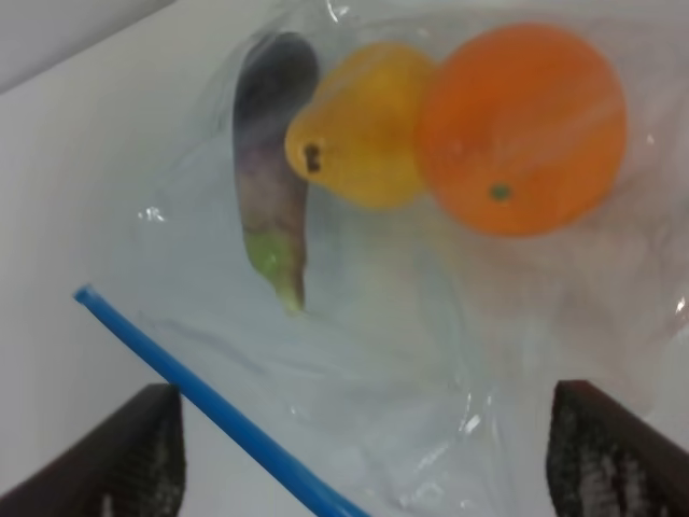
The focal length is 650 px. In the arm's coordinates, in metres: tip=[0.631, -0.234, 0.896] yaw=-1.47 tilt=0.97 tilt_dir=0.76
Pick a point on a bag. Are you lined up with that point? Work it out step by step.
Bag: pixel (355, 354)
Where the gripper would land if it went straight down: (641, 448)
Gap right in the image ≈ -0.130 m
Gap up in the image ≈ 0.048 m
Image right, in the arm's axes = (cos(yaw), sin(yaw)) = (cos(-1.47), sin(-1.47)) = (0.101, -0.995)
Image up, in the arm's axes = (-sin(yaw), cos(yaw)) = (0.995, 0.101)
Move = gap right × image right + gap up × image up = -0.130 × (0.101, -0.995) + 0.048 × (0.995, 0.101) = (0.035, 0.134) m
Goal = tip + move = (0.631, -0.234) + (0.035, 0.134) = (0.666, -0.100) m
Distance to move = √(0.035² + 0.134²) = 0.138 m
Lined up (within 0.02 m)? 0.138 ≥ 0.02, so no
